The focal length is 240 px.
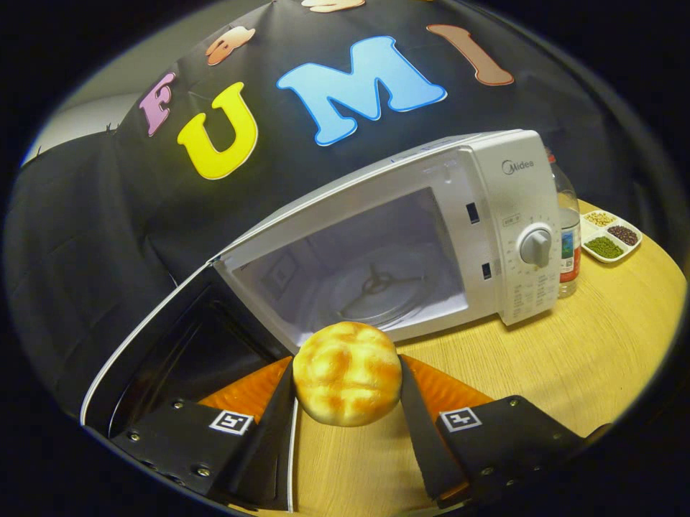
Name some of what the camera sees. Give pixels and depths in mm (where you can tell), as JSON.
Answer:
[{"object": "bread roll", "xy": [346, 373], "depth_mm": 104}, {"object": "open microwave", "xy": [384, 237]}]

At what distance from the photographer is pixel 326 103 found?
445mm

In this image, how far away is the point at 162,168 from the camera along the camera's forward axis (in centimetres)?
59.5

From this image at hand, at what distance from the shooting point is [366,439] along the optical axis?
0.565ft

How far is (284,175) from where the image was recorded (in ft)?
1.841

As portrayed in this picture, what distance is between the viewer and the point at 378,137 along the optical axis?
0.471m

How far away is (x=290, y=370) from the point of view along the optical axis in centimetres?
11.8

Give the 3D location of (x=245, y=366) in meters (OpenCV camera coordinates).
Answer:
(-0.121, 0.148, 0.238)

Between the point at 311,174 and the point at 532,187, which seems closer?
the point at 532,187

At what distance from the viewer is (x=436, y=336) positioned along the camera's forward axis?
0.269 m

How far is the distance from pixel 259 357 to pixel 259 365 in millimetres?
13

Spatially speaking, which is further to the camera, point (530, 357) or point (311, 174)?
point (311, 174)

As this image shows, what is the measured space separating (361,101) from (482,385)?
2.057 ft

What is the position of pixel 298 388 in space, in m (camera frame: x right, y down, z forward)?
(-0.025, 0.080, 0.107)

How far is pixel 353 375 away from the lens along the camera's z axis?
0.337 ft

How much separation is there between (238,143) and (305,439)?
743 millimetres

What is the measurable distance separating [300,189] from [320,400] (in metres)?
0.564

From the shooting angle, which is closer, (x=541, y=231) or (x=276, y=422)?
(x=276, y=422)
